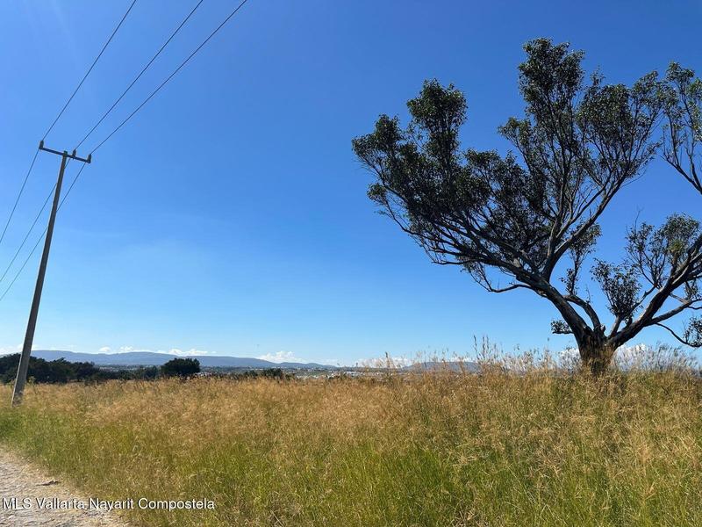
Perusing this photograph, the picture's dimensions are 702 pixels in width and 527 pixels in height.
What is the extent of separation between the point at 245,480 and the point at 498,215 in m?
14.6

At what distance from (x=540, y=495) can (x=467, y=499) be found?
0.63 metres

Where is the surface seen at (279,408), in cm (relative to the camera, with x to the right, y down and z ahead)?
(-142, 288, 822)

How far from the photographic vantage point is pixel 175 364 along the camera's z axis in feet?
139

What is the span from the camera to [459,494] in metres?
3.85

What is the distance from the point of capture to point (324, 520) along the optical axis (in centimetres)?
399

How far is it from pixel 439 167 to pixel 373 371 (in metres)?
9.81

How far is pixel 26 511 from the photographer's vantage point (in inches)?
219

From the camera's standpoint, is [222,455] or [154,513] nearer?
[154,513]

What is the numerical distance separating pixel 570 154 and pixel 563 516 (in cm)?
1398

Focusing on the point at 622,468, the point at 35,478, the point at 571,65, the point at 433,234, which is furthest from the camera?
the point at 433,234

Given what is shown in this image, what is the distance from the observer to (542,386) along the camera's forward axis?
554 centimetres

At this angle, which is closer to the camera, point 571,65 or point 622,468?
point 622,468

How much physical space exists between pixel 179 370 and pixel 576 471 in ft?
139

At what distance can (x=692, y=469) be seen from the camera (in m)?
3.24

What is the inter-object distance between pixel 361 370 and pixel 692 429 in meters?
5.03

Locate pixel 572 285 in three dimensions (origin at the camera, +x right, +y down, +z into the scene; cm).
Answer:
(965, 97, 1806)

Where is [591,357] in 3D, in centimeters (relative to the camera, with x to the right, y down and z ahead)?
(440, 172, 758)

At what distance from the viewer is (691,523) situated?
275cm

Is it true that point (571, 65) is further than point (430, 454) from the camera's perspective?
Yes

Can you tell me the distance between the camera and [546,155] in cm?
1609

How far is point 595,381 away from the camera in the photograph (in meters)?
5.84

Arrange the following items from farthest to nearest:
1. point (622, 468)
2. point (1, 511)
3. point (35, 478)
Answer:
1. point (35, 478)
2. point (1, 511)
3. point (622, 468)
